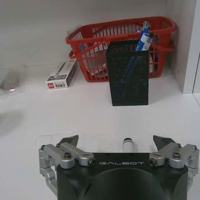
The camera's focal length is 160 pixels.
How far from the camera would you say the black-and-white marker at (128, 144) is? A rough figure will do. 23 cm.
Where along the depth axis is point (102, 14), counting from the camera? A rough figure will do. 48 cm.
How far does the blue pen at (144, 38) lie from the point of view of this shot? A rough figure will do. 26 cm.
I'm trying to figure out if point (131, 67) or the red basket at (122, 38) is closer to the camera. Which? Point (131, 67).
